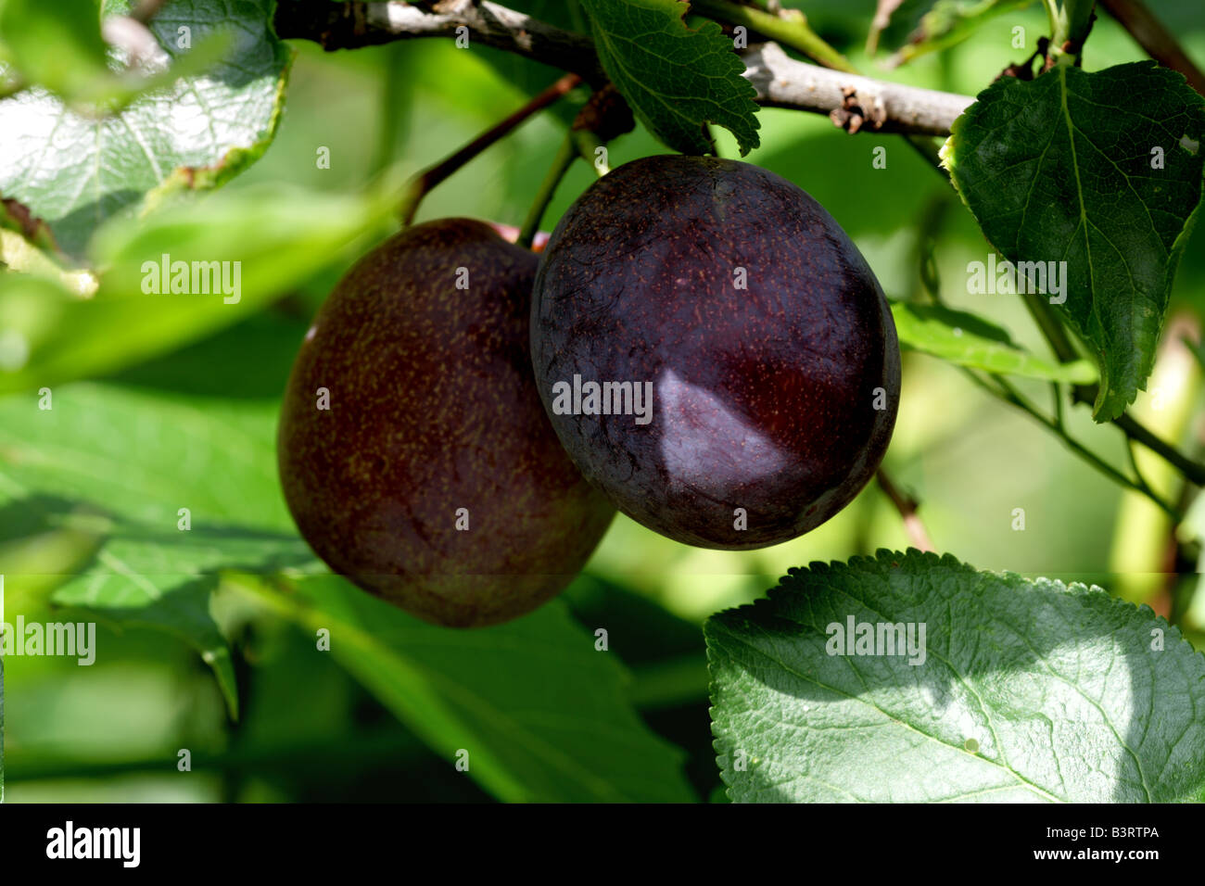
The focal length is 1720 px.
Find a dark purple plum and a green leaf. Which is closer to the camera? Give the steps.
Dark purple plum: pixel (433, 436), depth ≈ 18.2 cm
Green leaf: pixel (495, 694), depth ≈ 23.1 cm
Compare the depths: 18.2 < 23.1
Closer: dark purple plum
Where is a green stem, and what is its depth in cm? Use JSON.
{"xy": [1071, 443], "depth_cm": 20.6}
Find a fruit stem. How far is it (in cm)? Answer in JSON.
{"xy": [478, 146], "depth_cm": 19.0}
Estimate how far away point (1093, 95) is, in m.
0.17
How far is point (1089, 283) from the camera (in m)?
0.16
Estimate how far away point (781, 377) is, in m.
0.16
